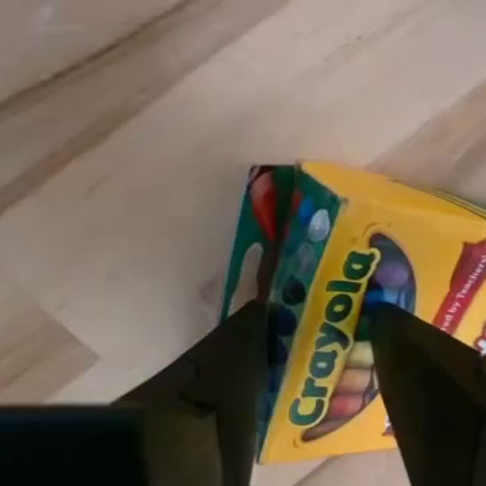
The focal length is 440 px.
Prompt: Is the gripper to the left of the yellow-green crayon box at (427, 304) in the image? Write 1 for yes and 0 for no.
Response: 1

